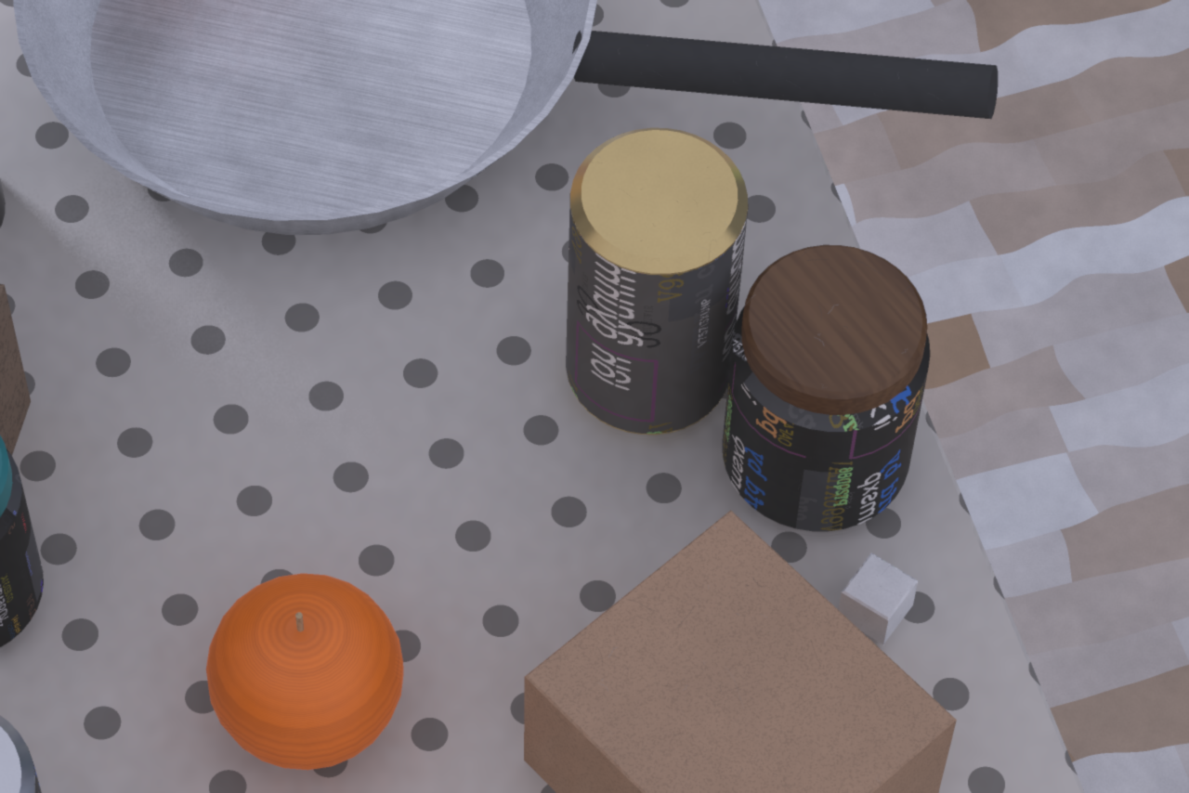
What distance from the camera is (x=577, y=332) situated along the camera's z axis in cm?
131.8

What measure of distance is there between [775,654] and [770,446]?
95 mm

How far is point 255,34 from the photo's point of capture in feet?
4.75

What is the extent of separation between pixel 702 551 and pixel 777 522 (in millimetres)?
86

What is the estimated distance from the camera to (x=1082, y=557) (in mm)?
2215

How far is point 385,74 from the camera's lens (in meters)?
1.44

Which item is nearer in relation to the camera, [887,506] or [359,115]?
[887,506]

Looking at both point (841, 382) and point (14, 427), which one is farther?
point (14, 427)

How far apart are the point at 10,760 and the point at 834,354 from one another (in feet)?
1.10

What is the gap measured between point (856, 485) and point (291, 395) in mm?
231

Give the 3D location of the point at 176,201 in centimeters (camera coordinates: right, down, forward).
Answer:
(-16.8, -7.8, 137.6)

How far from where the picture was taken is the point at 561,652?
4.015 ft

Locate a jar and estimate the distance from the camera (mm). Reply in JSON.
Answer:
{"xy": [825, 387], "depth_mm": 1248}

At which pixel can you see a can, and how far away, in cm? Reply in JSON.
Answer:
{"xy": [653, 279], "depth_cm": 125.5}

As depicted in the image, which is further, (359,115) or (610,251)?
(359,115)

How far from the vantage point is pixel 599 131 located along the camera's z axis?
4.695ft

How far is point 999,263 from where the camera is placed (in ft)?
7.66

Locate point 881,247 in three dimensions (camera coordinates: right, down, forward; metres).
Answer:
(0.195, -0.102, 2.339)

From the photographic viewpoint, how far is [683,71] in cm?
138.8
